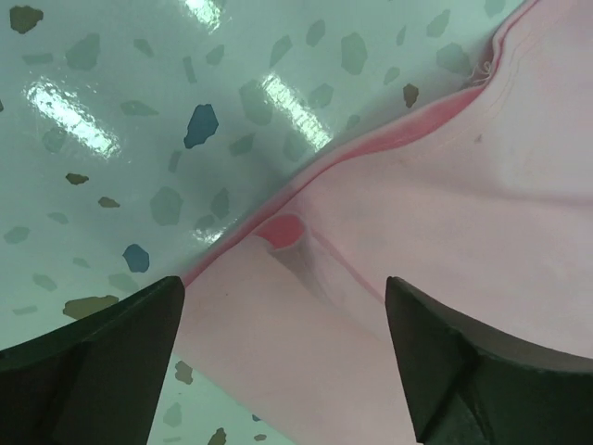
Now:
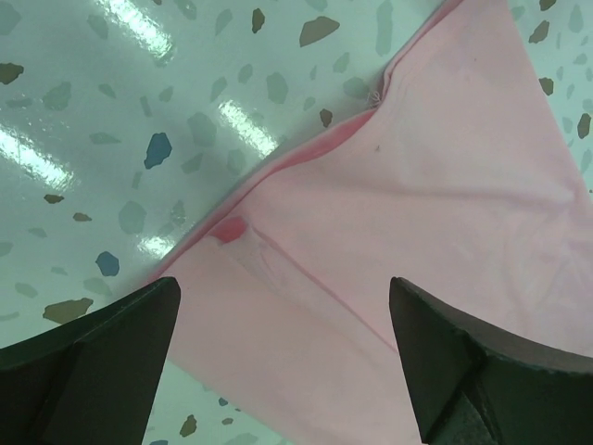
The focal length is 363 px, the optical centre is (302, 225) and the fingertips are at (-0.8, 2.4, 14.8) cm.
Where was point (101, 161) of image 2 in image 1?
[133, 136]
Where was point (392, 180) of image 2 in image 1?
[491, 180]
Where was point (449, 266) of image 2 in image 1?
[538, 287]
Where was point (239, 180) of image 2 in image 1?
[297, 168]
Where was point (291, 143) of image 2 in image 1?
[365, 125]
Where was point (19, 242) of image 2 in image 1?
[37, 227]
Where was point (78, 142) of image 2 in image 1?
[107, 111]
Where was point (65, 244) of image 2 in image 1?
[88, 232]
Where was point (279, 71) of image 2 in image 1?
[358, 31]
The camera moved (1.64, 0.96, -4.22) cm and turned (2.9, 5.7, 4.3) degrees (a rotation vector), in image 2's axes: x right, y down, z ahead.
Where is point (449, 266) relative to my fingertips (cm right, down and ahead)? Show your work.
Match in image 1: (538, 287)
Lens distortion: small
Corrected for the turn = (538, 287) rotated by (-2.9, -5.7, -4.3) degrees = (496, 286)
Disparity in x = 496 - 449 = 47 px
Pixels from centre = 496 - 302 = 194 px
Depth = (focal length * move right - pixels from centre * move ahead) / disparity = (363 * 1.64 - 194 * (-4.22)) / 47 = (595.32 - (-818.68)) / 47 = 1414 / 47 = 30.1 cm
Right of the camera ≈ 12.3 cm
Down from the camera ≈ 3.4 cm
Offset = (right, down, depth) - fingertips = (12.3, 3.4, 30.1) - (-0.8, 2.4, 14.8) = (13.1, 1.0, 15.3) cm
Between the fingers? no
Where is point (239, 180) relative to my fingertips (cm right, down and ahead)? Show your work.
Match in image 1: (297, 168)
Lens distortion: small
Corrected for the turn = (297, 168) rotated by (-2.9, -5.7, -4.3) degrees = (257, 188)
Disparity in x = 257 - 239 = 18 px
Pixels from centre = 257 - 302 = -45 px
Depth = (focal length * move right - pixels from centre * move ahead) / disparity = (363 * 1.64 - (-45) * (-4.22)) / 18 = (595.32 - 189.9) / 18 = 405.42 / 18 = 22.5 cm
Right of the camera = (x - centre x) * depth / focal length = (239 - 302) * 22.5 / 363 = -3.9 cm
Down from the camera = (y - centre y) * depth / focal length = (180 - 225) * 22.5 / 363 = -2.8 cm
Offset = (right, down, depth) - fingertips = (-3.9, -2.8, 22.5) - (-0.8, 2.4, 14.8) = (-3.1, -5.2, 7.7) cm
Between the fingers? no
